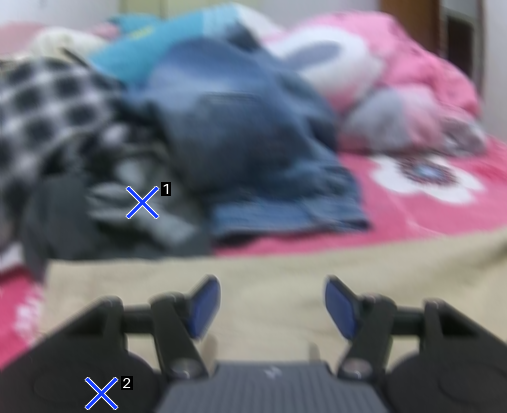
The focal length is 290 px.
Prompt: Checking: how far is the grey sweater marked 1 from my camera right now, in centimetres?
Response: 29.1

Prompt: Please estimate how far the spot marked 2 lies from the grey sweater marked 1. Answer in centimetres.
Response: 26.2

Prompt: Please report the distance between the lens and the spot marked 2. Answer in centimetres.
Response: 4.7

